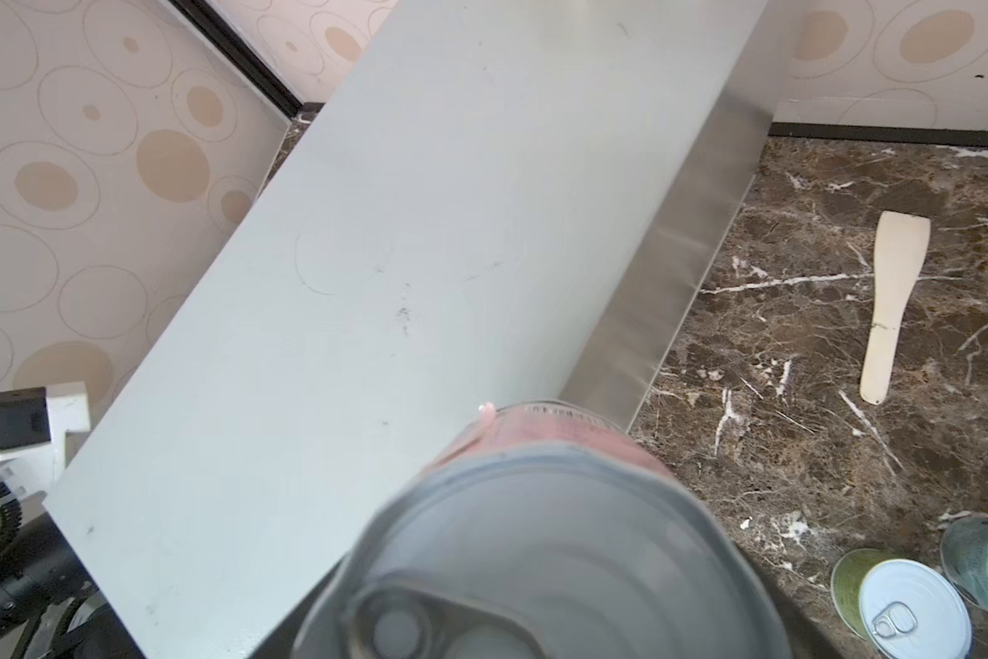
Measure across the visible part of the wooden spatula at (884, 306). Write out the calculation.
True size ~ 21.1 cm
Endpoints: (862, 398), (908, 214)
Size in pixels = sqrt((908 - 862)**2 + (398 - 214)**2) = 190 px
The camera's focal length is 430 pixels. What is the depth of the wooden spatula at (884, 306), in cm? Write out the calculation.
Distance from the camera = focal length * true size / size in pixels = 430 * 21.1 / 190 = 47.8 cm
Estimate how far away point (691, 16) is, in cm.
20.5
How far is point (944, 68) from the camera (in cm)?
47.1
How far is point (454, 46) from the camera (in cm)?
24.3
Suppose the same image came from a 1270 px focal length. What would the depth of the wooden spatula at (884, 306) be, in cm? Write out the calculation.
Distance from the camera = focal length * true size / size in pixels = 1270 * 21.1 / 190 = 141.0 cm
